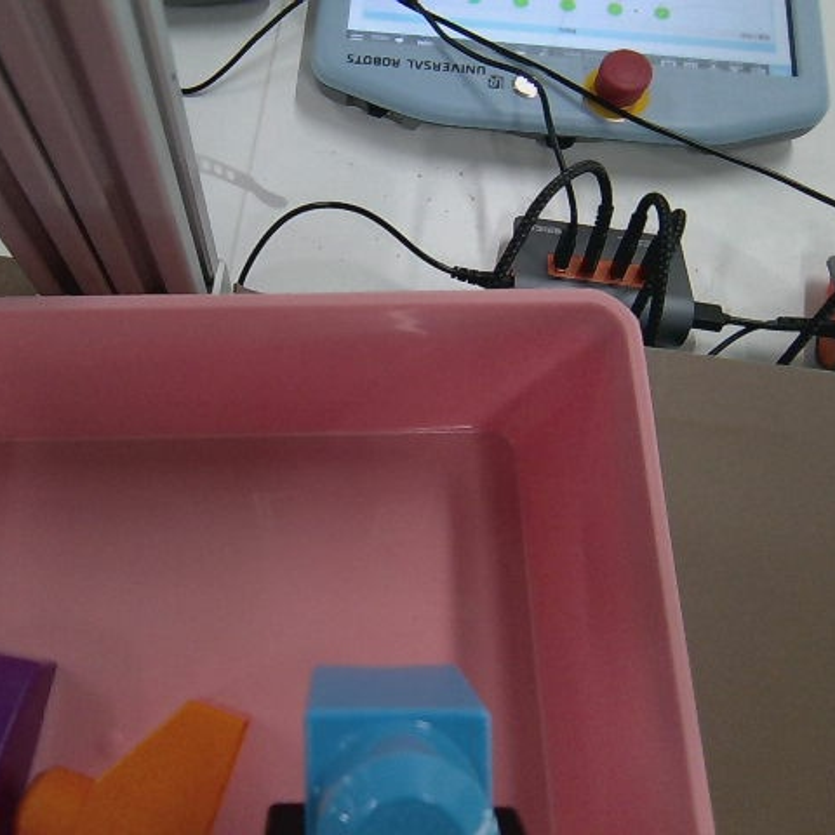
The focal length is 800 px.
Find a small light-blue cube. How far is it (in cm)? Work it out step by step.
Position in the image: (397, 734)
Endpoints: (307, 750), (489, 750)
Apparent size = 489 − 307 = 182 px
Actual size ≈ 3.2 cm
Distance from the camera = focal length × actual size / apparent size = 800 × 3.2 / 182 = 14.1 cm
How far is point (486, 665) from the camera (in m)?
0.288
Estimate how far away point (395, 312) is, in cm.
22.5
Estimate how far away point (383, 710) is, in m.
0.138
